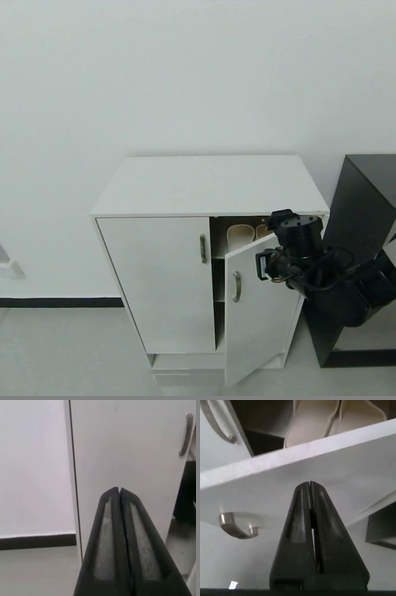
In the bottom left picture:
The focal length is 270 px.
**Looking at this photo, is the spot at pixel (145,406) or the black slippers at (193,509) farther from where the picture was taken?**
black slippers at (193,509)

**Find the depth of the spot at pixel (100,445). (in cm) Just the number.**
46.6

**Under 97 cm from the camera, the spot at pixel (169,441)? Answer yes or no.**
Yes.

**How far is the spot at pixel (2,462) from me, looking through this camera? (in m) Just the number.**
0.759

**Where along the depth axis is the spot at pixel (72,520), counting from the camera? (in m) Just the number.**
0.927

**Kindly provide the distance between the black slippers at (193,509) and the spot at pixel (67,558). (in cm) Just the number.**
47.8

